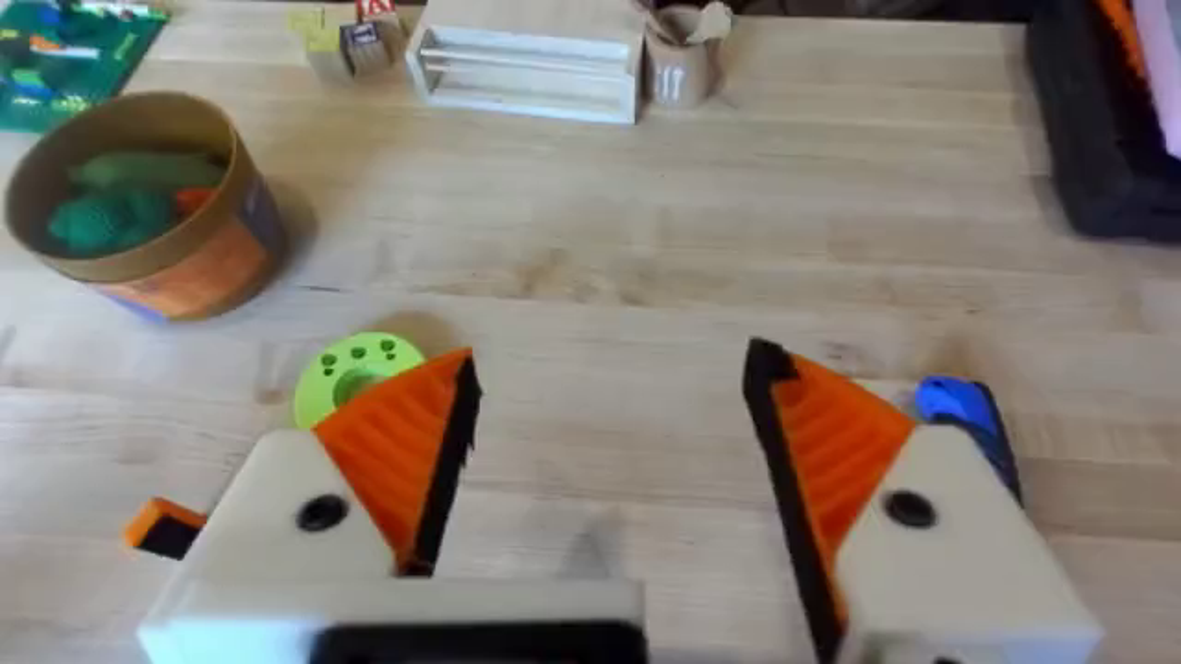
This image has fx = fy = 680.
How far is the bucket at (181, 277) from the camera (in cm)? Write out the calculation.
True size ≈ 15.1 cm
Edge pixels: (85, 113), (201, 319)
Size in pixels = √((201 − 85)² + (319 − 113)²) = 236 px
Depth = focal length × true size ÷ size in pixels = 680 × 15.1 ÷ 236 = 43.5 cm
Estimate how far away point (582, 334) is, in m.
0.456
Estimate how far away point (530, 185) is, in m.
0.514
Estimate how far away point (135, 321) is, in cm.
46.3
